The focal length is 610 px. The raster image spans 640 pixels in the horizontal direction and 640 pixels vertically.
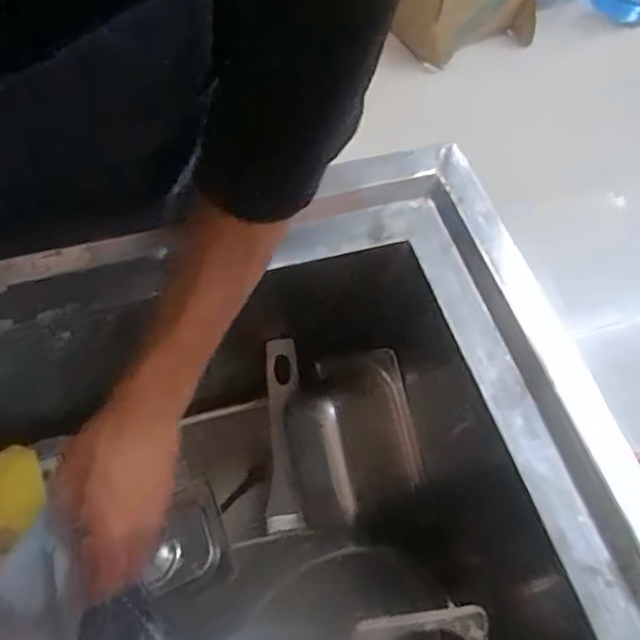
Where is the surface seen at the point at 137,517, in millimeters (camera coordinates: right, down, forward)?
(-118, 125, 395)

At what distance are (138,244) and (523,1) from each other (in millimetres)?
1937

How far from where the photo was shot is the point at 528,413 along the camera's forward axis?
1.596ft

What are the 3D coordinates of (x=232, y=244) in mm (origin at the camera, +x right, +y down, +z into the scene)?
(-53, -46, 360)

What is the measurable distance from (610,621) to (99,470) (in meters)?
0.344

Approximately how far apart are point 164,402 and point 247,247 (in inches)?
4.45

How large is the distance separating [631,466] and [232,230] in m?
0.328

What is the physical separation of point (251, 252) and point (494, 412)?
231 mm

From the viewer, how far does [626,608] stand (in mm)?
433

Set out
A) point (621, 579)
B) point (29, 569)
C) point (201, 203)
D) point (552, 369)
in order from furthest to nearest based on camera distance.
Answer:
point (29, 569) > point (552, 369) > point (621, 579) > point (201, 203)

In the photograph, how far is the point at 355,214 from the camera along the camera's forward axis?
21.22 inches

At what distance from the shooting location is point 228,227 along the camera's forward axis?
0.357 meters

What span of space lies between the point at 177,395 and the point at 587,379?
0.312m

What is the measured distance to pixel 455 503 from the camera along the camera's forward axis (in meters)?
0.578

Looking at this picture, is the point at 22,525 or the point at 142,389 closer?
the point at 142,389

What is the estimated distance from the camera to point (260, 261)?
378 mm

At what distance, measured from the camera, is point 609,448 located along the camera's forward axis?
46.5 centimetres

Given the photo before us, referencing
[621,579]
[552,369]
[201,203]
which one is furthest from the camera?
[552,369]

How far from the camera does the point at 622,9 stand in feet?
7.532

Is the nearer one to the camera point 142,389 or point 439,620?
point 142,389

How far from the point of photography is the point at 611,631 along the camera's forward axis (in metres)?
0.426

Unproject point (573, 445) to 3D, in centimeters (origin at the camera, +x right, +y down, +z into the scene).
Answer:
(18.4, 9.0, 47.2)
